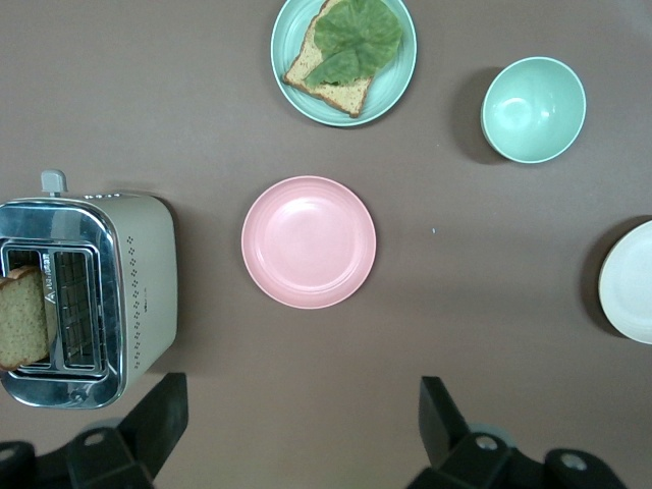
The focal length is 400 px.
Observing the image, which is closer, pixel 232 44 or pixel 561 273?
pixel 232 44

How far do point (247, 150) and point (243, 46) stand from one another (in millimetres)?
144

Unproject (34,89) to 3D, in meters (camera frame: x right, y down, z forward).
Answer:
(-0.429, -0.232, 0.569)

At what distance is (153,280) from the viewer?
519mm

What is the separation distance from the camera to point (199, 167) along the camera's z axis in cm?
58.6

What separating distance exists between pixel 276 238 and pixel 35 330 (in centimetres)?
31.8

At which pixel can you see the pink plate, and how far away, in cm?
(308, 241), 60.3 cm

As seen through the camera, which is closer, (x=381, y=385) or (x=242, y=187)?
(x=242, y=187)

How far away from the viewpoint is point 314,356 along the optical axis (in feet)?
2.082

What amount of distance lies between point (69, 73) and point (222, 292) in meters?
0.387

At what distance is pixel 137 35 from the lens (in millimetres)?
555

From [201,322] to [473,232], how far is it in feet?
1.463

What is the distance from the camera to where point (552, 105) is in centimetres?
54.1

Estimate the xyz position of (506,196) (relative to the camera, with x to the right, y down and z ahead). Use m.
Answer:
(0.264, -0.079, 0.585)

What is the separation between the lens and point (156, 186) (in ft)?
1.943

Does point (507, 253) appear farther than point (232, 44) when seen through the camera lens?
Yes

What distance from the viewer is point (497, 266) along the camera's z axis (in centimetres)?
60.3

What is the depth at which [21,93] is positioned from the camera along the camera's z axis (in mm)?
571
